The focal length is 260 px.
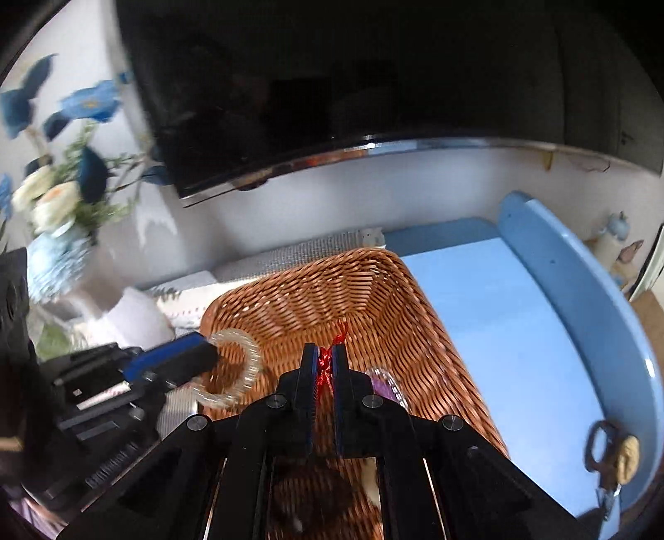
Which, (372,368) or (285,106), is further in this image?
(372,368)

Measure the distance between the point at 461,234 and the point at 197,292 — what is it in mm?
373

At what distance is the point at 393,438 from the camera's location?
2.41 inches

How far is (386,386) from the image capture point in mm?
188

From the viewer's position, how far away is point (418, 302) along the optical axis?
0.617 feet

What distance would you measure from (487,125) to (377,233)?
0.183 m

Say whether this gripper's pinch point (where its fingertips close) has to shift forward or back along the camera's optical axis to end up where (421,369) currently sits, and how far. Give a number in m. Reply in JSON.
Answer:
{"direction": "forward", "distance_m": 0.047}

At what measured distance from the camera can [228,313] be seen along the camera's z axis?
0.231 metres

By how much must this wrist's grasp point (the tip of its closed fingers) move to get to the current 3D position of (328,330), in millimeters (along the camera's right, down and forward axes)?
(0, 10, 123)

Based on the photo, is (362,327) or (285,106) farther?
(362,327)

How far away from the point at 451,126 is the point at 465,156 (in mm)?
151

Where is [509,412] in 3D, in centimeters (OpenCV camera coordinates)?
(16.2, 11.4, 16.3)

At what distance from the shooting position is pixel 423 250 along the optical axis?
0.318 m

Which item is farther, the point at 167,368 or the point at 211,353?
the point at 211,353

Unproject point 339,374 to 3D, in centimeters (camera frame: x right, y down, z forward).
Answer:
(0.5, 3.7, 10.0)

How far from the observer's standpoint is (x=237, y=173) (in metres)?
0.170

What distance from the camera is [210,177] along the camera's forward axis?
169 millimetres

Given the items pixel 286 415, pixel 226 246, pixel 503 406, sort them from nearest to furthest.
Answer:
pixel 286 415 → pixel 503 406 → pixel 226 246

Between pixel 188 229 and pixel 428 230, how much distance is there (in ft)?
1.109

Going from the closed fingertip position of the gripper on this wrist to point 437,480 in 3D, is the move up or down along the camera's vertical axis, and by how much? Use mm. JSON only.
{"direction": "down", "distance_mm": 22}

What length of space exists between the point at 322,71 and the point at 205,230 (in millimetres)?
261

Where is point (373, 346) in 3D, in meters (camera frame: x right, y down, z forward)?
(0.043, 0.058, 0.230)

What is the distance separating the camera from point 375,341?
232 millimetres

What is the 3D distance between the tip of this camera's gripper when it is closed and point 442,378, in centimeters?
8.7

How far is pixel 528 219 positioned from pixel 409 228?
172 mm

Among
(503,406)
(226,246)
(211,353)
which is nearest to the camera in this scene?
(211,353)

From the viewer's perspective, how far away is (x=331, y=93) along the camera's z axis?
0.136 m
